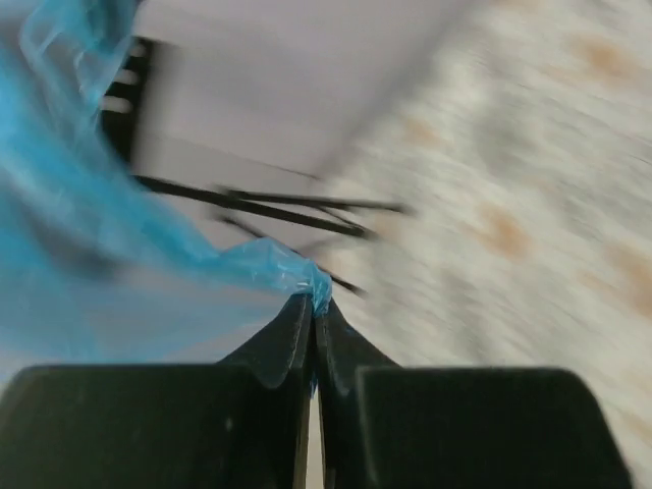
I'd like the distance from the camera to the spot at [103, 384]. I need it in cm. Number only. 3.3
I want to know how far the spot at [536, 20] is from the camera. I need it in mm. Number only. 526
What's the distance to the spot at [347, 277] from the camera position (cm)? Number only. 81.4
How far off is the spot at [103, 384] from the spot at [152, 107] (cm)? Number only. 60.6
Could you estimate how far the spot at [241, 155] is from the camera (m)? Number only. 0.987
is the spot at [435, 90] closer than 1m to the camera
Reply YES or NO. YES
